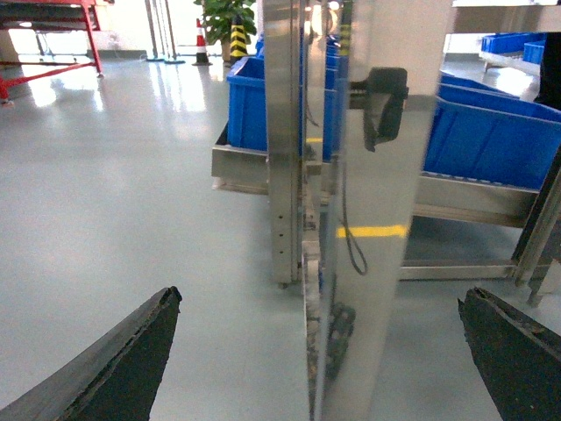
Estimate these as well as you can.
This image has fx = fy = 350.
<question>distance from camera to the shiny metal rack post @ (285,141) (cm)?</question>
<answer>71</answer>
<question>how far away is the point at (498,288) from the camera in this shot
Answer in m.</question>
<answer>0.93</answer>
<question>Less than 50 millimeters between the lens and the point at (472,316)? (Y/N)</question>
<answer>N</answer>
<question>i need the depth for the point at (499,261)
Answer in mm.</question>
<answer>918</answer>
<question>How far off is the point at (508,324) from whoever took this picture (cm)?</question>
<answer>8</answer>
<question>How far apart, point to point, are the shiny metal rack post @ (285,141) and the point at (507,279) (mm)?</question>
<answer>738</answer>
